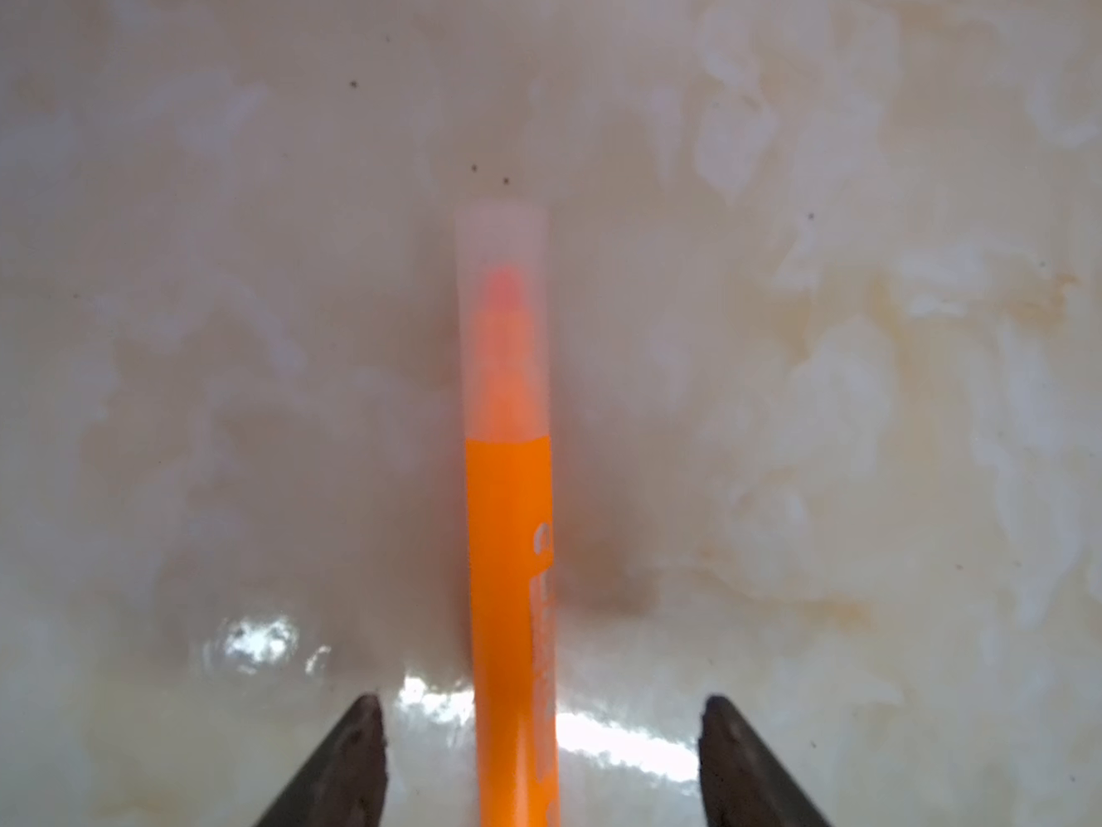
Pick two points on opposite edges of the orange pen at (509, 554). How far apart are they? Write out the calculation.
Real size ~ 1.4 cm
Edges: (469, 555), (552, 553)
Apparent size = sqrt((552 - 469)**2 + (555 - 553)**2) = 83 px
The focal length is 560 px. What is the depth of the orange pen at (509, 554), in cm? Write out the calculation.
Depth = focal length * real size / apparent size = 560 * 1.4 / 83 = 9.4 cm
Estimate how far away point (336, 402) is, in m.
0.10
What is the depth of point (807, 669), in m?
0.12
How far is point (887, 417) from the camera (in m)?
0.11
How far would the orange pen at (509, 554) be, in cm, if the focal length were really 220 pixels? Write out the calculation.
Depth = focal length * real size / apparent size = 220 * 1.4 / 83 = 3.7 cm
